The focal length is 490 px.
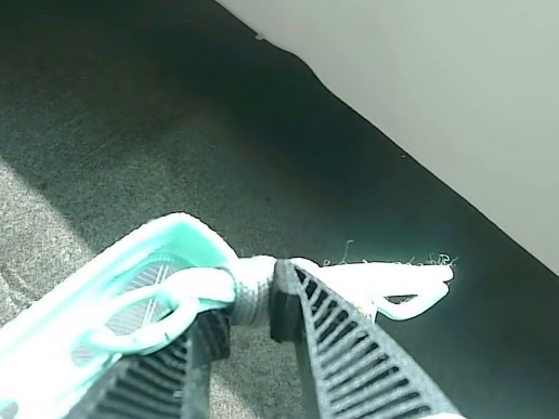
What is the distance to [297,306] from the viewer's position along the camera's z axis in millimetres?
114

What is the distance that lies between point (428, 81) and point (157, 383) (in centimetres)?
24.6

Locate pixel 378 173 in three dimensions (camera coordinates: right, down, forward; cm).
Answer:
(5.8, -2.1, 28.1)

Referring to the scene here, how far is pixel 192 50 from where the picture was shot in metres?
0.297

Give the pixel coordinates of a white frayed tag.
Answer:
(397, 276)

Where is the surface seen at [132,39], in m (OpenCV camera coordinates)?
(-0.086, -0.100, 0.294)

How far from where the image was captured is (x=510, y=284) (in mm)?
264

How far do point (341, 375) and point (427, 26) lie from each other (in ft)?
0.770

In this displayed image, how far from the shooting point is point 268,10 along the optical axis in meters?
0.316

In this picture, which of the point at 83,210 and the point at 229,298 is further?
the point at 83,210

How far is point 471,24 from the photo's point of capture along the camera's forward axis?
25.9 centimetres

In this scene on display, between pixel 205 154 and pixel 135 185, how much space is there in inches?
1.59

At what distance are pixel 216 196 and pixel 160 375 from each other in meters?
0.174

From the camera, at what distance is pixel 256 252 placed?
0.838 feet

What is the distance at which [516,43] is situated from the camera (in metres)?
0.252

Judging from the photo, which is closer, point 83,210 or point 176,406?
point 176,406

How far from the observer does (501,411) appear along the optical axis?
0.785ft

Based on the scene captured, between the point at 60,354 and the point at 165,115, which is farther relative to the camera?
the point at 165,115
